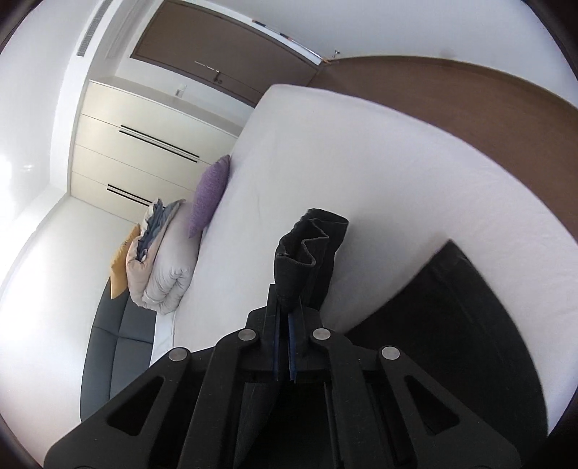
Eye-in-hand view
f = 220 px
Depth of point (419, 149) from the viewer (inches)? 7.4 in or so.
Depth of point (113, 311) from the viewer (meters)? Its depth is about 1.523 m.
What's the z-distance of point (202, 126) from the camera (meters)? Looks like 1.898 m.
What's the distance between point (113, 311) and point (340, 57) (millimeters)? The distance is about 3196 mm.
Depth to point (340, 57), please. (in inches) I'd estimate 63.4 in.
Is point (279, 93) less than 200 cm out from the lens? Yes.
